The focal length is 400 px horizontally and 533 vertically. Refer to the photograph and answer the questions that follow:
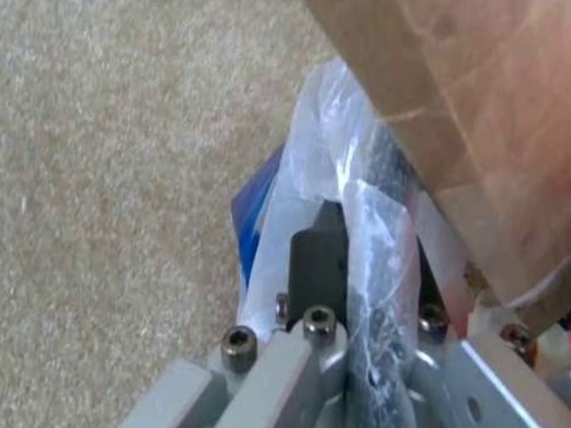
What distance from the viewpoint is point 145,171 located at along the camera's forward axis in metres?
0.35

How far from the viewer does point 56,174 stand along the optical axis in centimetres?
32.7

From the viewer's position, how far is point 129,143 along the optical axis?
0.35 meters

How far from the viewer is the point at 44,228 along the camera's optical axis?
315 millimetres

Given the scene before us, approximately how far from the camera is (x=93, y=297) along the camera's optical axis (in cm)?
31.3

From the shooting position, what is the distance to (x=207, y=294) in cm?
33.8

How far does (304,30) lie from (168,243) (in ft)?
0.74

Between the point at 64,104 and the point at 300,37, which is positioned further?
the point at 300,37

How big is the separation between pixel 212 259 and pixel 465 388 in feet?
0.91

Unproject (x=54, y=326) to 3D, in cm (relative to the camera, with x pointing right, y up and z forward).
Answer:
(-16.7, -6.2, 30.1)

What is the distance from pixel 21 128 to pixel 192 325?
17.7 cm

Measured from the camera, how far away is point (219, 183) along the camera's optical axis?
0.37 m

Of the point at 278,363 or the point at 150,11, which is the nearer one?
the point at 278,363

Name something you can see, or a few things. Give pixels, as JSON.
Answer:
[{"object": "cardboard", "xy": [511, 91]}]

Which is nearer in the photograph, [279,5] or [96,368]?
[96,368]

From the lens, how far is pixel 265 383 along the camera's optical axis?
0.262 feet

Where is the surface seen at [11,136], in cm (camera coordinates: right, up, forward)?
(-21.2, 4.5, 32.5)

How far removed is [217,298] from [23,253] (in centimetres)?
14.4
